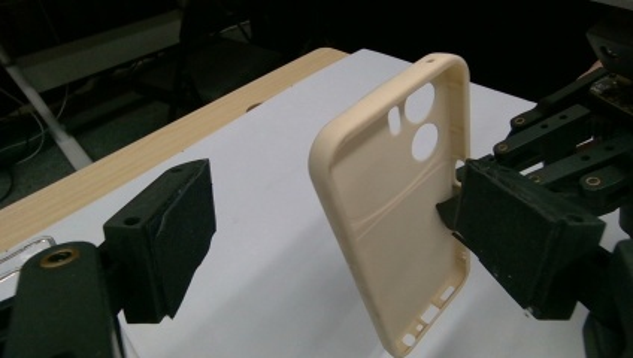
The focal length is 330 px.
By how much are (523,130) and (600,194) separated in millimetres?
57

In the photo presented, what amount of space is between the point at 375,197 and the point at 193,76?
3.296 ft

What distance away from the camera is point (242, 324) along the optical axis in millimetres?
263

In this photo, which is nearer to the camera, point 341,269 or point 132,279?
point 132,279

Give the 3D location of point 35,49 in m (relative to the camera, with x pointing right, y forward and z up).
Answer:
(-1.177, 1.347, 0.543)

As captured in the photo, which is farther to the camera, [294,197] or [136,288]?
[294,197]

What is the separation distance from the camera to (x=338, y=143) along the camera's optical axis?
0.107m

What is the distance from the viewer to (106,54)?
1.403 meters

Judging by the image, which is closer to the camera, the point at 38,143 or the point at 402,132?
the point at 402,132

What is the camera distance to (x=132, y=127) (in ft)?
4.980

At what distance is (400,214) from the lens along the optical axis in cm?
15.7

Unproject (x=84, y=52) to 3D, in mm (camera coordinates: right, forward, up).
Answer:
(-969, 1342, 529)

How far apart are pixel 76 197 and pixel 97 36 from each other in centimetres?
137.6

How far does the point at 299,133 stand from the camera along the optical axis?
43.7 centimetres

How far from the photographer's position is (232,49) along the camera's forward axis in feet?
3.729

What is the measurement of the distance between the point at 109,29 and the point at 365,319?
5.846 ft

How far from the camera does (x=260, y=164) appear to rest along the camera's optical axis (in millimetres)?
396

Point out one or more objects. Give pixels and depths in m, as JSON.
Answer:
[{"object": "cream phone case", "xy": [388, 217], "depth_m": 0.151}]
